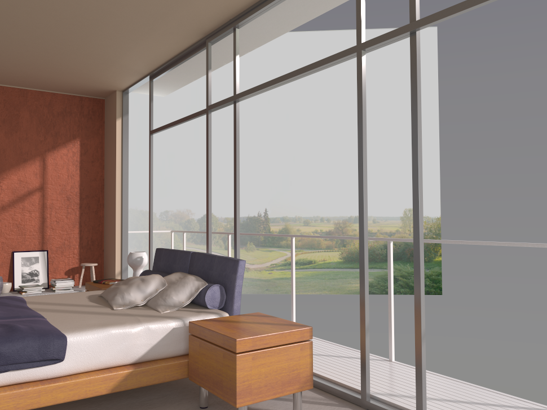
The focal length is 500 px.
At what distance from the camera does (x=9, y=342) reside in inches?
111

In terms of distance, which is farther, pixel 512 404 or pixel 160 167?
pixel 160 167

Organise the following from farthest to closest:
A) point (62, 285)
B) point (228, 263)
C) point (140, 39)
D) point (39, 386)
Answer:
point (62, 285) → point (140, 39) → point (228, 263) → point (39, 386)

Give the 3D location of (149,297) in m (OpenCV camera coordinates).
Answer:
(-0.97, 0.73, 3.93)

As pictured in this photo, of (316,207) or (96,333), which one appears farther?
(316,207)

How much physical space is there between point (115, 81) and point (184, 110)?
18095 millimetres

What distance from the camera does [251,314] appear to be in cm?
358

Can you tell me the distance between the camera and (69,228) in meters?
7.47

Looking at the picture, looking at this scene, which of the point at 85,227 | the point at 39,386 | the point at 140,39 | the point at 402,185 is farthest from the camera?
the point at 402,185

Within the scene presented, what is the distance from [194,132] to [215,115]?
4.27 feet

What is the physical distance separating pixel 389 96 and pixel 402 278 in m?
8.63

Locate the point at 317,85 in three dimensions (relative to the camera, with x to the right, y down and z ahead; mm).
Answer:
(2112, -5771, 24087)

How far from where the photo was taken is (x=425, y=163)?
2357 centimetres

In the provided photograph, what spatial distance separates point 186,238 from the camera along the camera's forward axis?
24.4m

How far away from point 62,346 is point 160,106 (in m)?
22.9

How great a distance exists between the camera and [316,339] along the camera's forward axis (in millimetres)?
4865

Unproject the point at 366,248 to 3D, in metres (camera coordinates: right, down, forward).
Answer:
(0.61, 0.29, 3.31)

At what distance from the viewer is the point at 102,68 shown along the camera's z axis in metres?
6.28

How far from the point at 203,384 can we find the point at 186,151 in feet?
72.2

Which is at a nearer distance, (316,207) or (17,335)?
(17,335)

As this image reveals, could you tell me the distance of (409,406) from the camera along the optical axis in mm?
3129

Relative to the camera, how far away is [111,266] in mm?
7407

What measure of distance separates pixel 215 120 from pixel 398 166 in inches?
360
